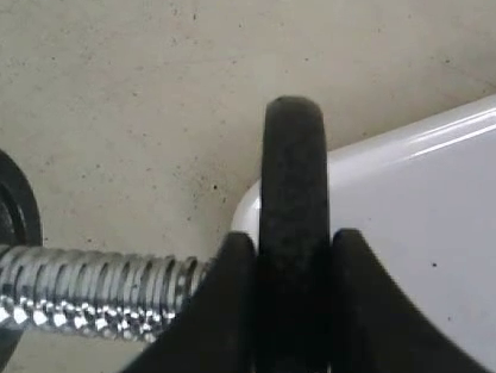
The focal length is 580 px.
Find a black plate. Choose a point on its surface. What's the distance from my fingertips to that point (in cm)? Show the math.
Where the fingertips would meet: pixel (290, 272), depth ~ 12.0 cm
Black plate: pixel (293, 154), depth ~ 10.7 cm
Ahead = object depth - fingertip depth = 10.7 - 12.0 = -1.3 cm
Right of the fingertips ~ 0.1 cm
Down from the fingertips ~ -2.5 cm
Straight-line distance = sqrt(ahead**2 + right**2 + down**2) = sqrt((-1.3)**2 + 0.1**2 + (-2.5)**2) = 2.8 cm
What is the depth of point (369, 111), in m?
0.30
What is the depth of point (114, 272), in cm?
16.1
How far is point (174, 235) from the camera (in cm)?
28.1
